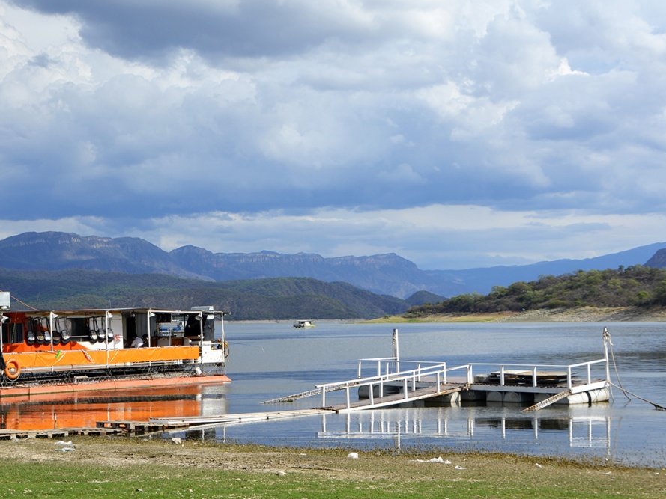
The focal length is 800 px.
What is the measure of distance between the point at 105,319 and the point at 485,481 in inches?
1379

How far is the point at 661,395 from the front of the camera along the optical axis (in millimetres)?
38049

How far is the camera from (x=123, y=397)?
39771mm

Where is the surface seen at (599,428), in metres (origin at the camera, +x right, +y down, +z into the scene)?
(9.14, 6.14, 27.30)

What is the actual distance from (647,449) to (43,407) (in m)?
25.8

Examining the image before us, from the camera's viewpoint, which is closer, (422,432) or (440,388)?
(422,432)

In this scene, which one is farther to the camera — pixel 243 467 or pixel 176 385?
pixel 176 385

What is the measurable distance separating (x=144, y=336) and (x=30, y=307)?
10789mm

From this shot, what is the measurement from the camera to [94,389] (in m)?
42.1

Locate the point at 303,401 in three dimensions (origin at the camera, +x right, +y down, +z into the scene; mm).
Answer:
(-1412, 7174, 37645)

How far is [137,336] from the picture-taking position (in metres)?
48.1

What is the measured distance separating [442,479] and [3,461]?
9270 millimetres

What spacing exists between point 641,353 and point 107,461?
60.8 m

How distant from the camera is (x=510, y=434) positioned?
2613cm

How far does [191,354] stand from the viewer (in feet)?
158

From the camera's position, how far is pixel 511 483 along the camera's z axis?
14.6 m

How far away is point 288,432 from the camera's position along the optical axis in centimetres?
2599

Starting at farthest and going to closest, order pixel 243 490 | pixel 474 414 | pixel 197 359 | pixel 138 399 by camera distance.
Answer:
pixel 197 359
pixel 138 399
pixel 474 414
pixel 243 490

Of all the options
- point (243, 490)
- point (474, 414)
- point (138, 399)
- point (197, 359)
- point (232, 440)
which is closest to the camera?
point (243, 490)

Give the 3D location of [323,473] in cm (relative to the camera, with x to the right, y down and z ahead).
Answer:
(-19, 445, 1581)

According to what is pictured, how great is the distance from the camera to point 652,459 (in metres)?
20.3

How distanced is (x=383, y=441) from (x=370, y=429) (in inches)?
134

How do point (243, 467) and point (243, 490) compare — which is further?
point (243, 467)
